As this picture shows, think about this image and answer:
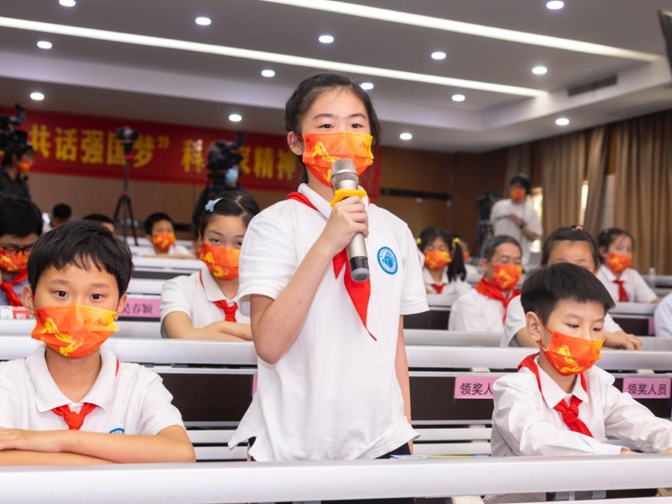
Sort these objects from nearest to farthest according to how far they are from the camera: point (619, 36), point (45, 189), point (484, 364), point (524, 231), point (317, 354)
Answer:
1. point (317, 354)
2. point (484, 364)
3. point (619, 36)
4. point (524, 231)
5. point (45, 189)

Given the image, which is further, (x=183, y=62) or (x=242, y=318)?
(x=183, y=62)

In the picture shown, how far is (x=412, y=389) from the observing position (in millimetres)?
1894

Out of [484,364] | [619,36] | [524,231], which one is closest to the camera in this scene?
[484,364]

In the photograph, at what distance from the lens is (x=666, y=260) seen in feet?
29.8

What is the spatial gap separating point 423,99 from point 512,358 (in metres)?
8.20

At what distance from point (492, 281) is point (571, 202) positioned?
7.50m

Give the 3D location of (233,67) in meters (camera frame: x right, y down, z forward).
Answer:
(-1.17, -2.11, 8.71)

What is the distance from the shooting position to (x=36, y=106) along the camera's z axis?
1021 cm

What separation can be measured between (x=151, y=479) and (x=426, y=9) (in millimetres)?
6377

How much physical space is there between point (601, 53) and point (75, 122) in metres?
6.94

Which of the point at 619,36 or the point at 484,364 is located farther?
the point at 619,36

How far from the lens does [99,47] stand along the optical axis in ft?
26.6

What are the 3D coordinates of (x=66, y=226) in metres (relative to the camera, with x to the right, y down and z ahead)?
(-0.51, -0.05, 1.45)

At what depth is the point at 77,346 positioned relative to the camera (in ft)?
4.34

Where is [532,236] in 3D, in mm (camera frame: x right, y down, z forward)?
(2175, -173, 8496)

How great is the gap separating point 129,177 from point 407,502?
419 inches

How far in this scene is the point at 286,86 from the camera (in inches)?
373

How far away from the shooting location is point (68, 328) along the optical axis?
1.31 m

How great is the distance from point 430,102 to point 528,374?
339 inches

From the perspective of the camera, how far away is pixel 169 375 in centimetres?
170

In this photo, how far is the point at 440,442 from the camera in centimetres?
190

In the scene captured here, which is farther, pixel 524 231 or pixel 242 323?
pixel 524 231
